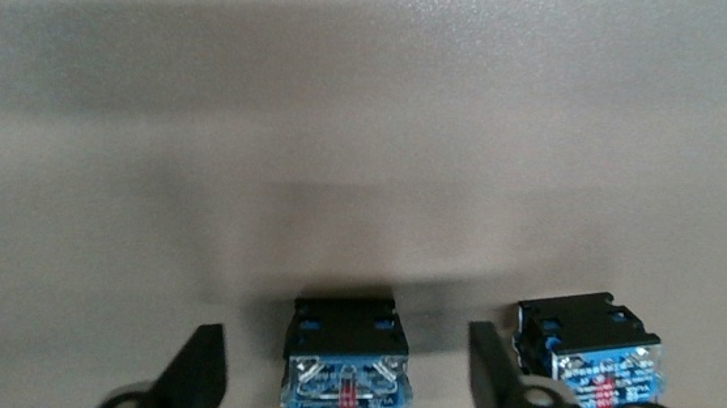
Input: Tell me how far the end effector's fingertips are from the blue-bodied button at x=345, y=383.
a. 1.6 in b. 1.0 in
Output: b
